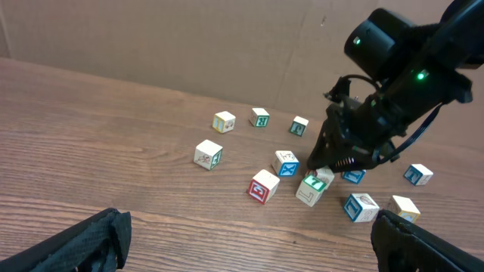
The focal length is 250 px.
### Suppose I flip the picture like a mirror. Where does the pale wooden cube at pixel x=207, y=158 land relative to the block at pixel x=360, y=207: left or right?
right

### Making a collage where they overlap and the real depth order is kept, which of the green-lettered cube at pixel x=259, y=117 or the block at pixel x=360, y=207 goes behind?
the green-lettered cube

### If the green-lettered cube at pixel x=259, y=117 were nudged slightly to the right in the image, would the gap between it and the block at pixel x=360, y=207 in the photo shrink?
yes

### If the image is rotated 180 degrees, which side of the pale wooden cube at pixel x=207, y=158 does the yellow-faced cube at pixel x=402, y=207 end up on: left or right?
left

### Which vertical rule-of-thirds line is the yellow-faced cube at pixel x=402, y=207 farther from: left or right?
left

